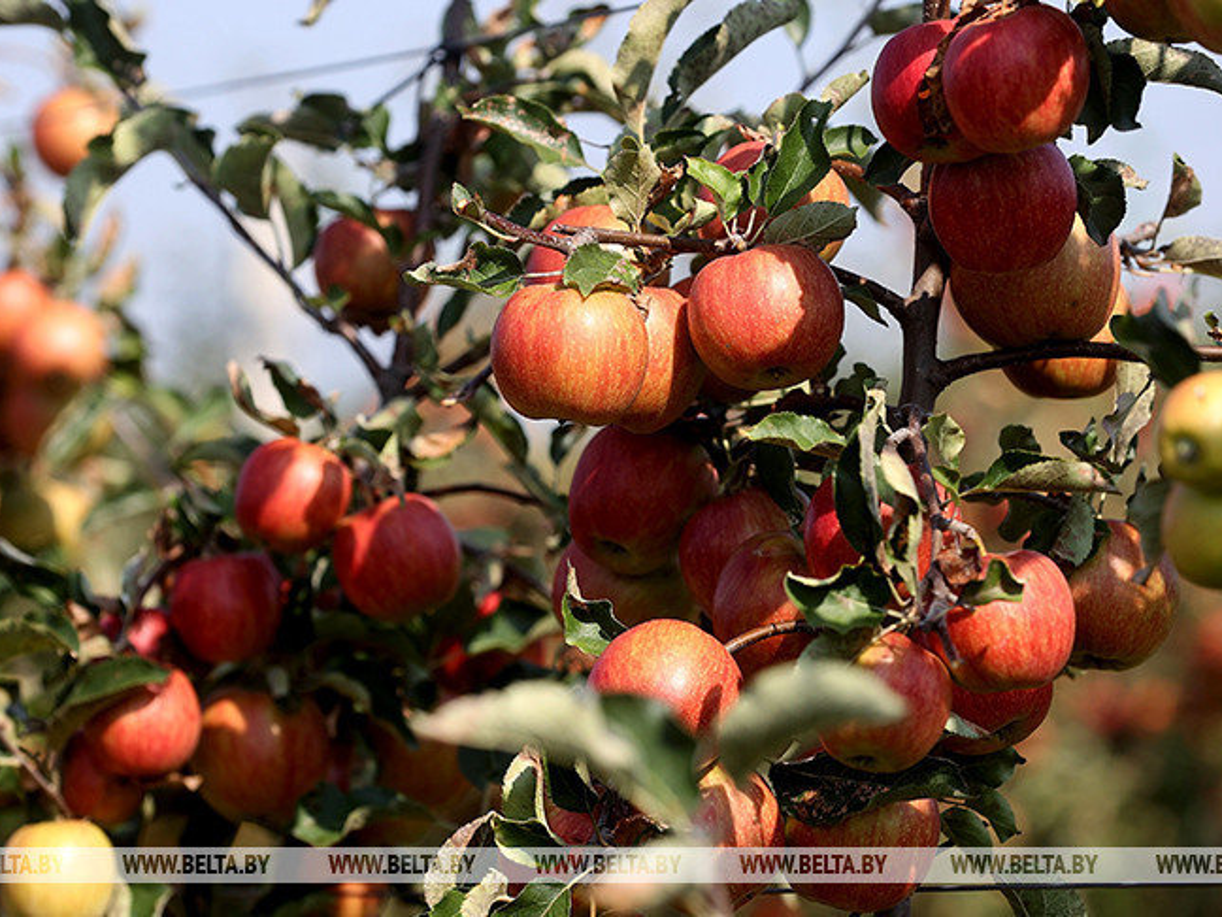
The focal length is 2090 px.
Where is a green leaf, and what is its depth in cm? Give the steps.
Location: (800, 710)
Opposite edges: (719, 736), (883, 683)
Apparent size = √((883 - 719)² + (736 - 683)²) = 172 px
Physical size ≈ 6.3 cm
Depth = focal length × physical size / apparent size = 2090 × 6.3 / 172 = 76.6 cm
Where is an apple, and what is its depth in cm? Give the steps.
Location: (766, 316)
Opposite edges: (689, 331), (842, 302)
Apparent size = √((842 - 689)² + (331 - 302)²) = 156 px
Physical size ≈ 7.5 cm
Depth = focal length × physical size / apparent size = 2090 × 7.5 / 156 = 100.5 cm
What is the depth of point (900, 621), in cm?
95.4
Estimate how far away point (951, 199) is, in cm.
103.4
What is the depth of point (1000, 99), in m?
0.963
